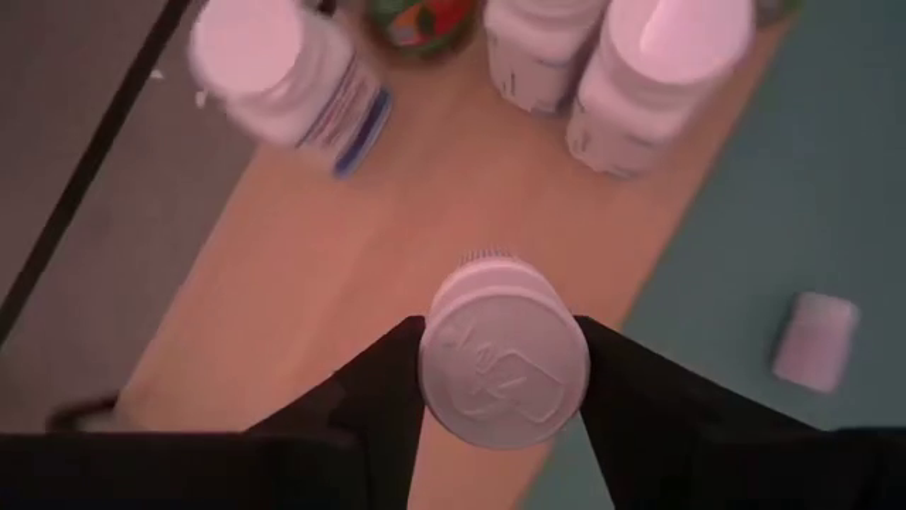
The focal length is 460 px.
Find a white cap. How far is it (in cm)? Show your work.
Pixel: (504, 363)
Opposite edges: (445, 282), (550, 435)
Size in pixels = sqrt((550 - 445)^2 + (435 - 282)^2) = 186 px
Physical size: about 3.7 cm
Depth = focal length * physical size / size in pixels = 460 * 3.7 / 186 = 9.2 cm
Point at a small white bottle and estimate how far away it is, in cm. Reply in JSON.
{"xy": [542, 30], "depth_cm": 15.3}
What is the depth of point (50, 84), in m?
1.423
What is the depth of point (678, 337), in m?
0.329
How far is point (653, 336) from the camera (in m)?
0.332
